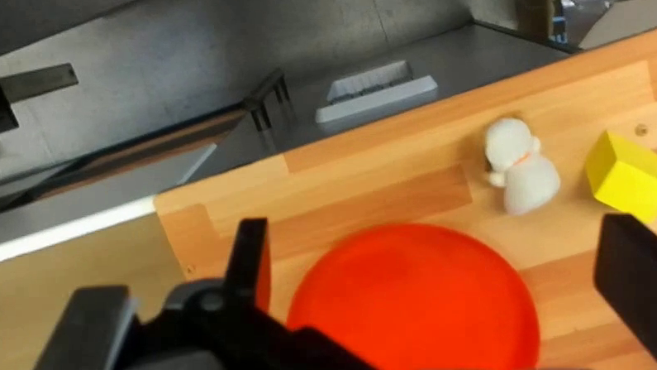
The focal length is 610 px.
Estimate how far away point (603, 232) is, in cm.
15.9
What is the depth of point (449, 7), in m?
0.952
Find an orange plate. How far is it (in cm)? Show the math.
Location: (411, 294)
Edge pixels: (289, 311), (527, 292)
Apparent span = √((527 - 289)² + (311 - 292)²) = 239 px
True span ≈ 17.5 cm
Distance from the camera = focal length × true span / apparent span = 610 × 17.5 / 239 = 44.7 cm
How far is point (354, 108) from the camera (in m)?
0.524
